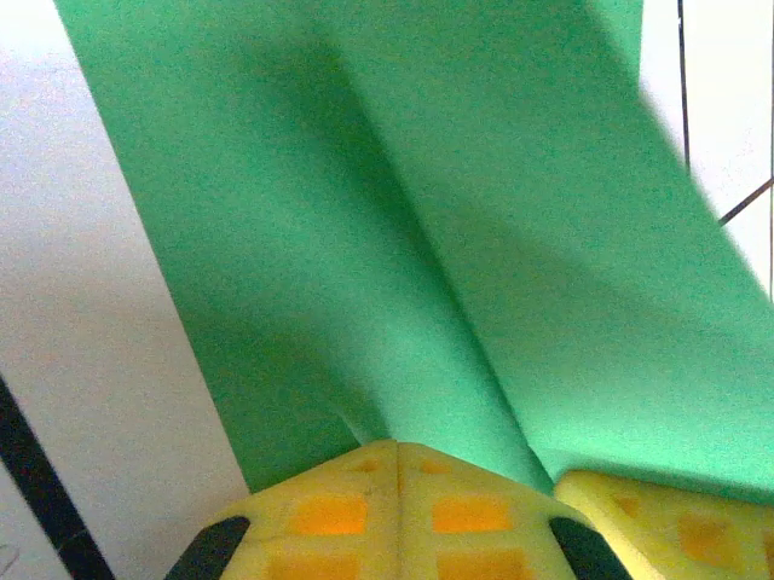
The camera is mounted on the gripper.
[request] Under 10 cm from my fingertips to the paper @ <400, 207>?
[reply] Yes
